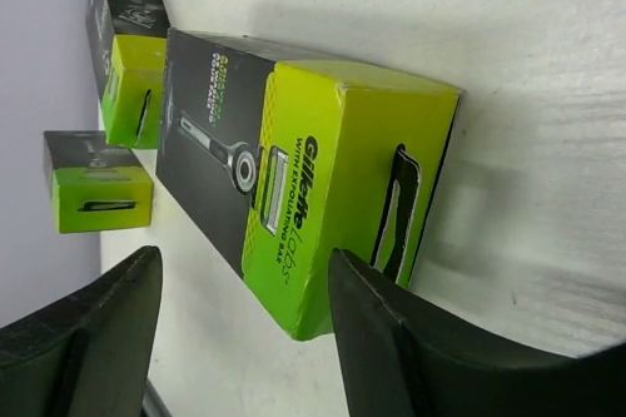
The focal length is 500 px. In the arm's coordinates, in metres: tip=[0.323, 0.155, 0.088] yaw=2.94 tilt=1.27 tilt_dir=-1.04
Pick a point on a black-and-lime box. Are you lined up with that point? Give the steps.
Black-and-lime box: at (99, 183)
Going straight down, the gripper lands at: (378, 236)
Offset right in the image ≈ -0.386 m
Offset up in the image ≈ -0.004 m
Image right, in the arm's axes = (cos(yaw), sin(yaw)) = (cos(2.94), sin(2.94)) = (-0.980, 0.200)
Image up, in the arm's axes = (-sin(yaw), cos(yaw)) = (-0.200, -0.980)
Move = offset right × image right + offset up × image up = -0.386 × (-0.980, 0.200) + (-0.004) × (-0.200, -0.980) = (0.379, -0.073) m
Target = tip + move = (0.323, 0.155) + (0.379, -0.073) = (0.702, 0.082) m
Length of the move = √(0.379² + (-0.073)²) = 0.386 m
Lined up (within 0.02 m)? 0.386 ≥ 0.02, so no
